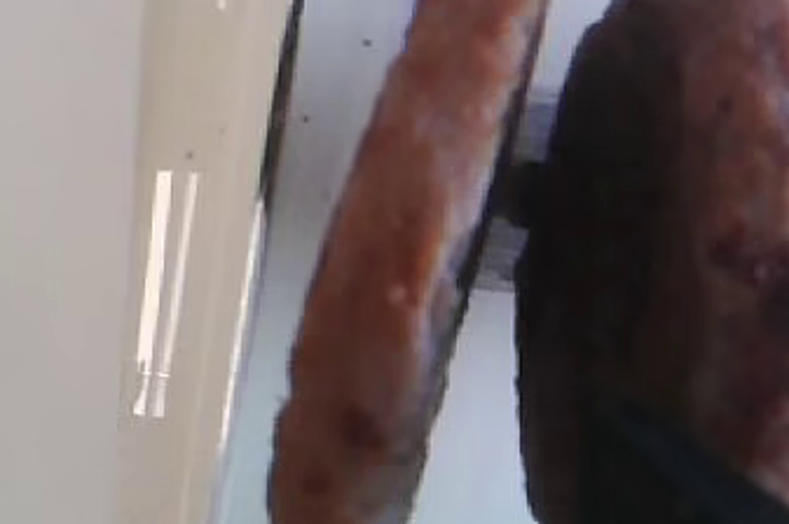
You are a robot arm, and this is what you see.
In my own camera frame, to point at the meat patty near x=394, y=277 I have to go up.
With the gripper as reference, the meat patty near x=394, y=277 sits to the right.
